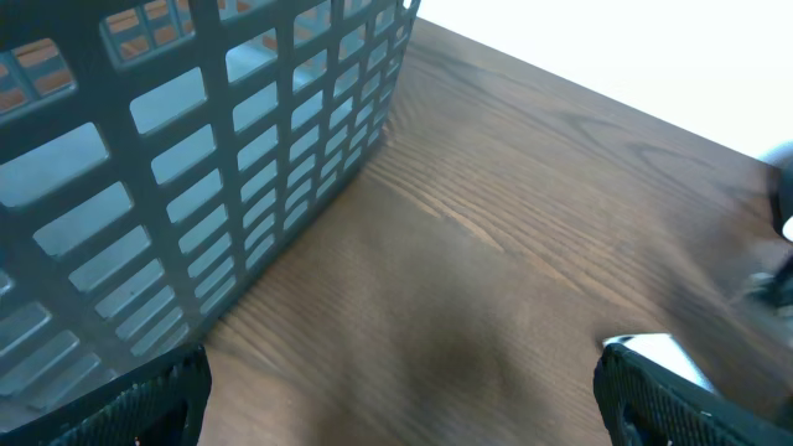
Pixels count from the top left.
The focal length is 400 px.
(1) How far left/right must the TCP travel to sit in line with the basket near (193, 112)? Measure in centimetres. Answer in JSON. Use signs: + is right.
Solution: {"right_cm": -6.7}
(2) How far forward along the tool axis does the basket near (193, 112) sit relative to the gripper's fingertips? Measure in centimetres. Answer in JSON.
Solution: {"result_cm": 6.4}
